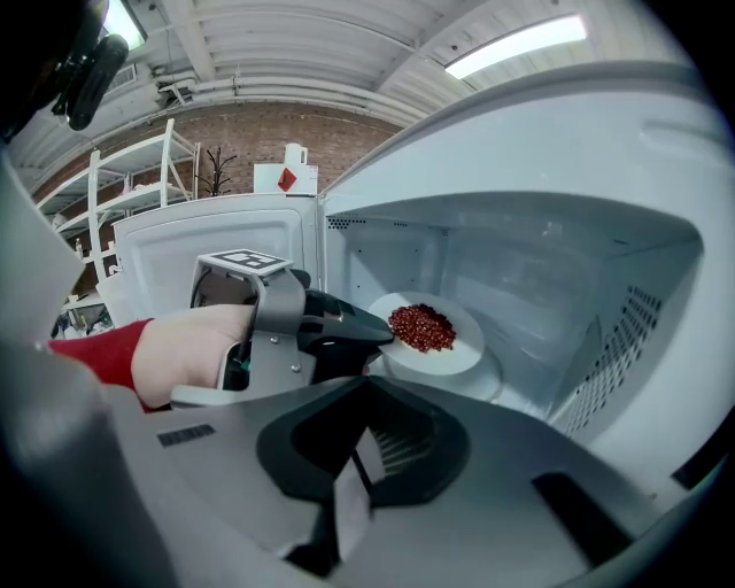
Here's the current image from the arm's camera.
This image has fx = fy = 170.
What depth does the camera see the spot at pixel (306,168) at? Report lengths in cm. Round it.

124 cm

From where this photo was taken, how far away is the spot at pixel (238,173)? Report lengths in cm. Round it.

145 cm

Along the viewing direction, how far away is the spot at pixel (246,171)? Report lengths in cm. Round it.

148 cm

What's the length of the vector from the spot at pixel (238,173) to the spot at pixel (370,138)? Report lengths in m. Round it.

1.73 m

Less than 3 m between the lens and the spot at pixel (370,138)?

yes

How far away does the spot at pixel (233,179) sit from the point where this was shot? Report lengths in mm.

1449 mm

